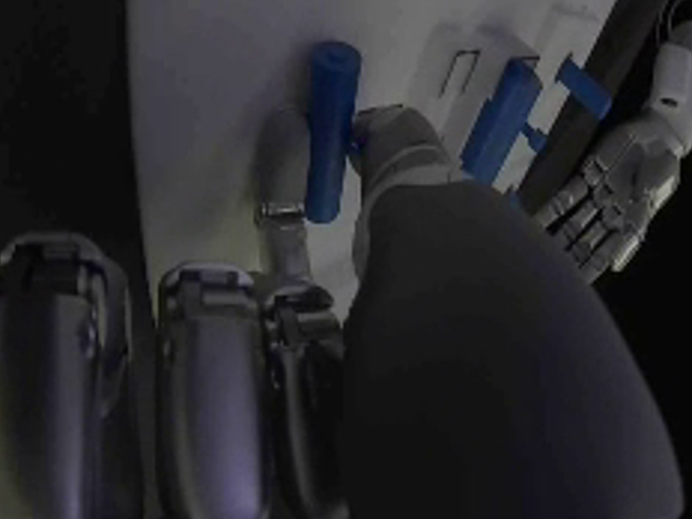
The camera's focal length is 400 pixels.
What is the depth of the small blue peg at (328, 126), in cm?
12.9
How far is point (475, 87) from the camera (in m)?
0.174
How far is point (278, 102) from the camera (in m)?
0.120
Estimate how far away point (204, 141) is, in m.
0.107
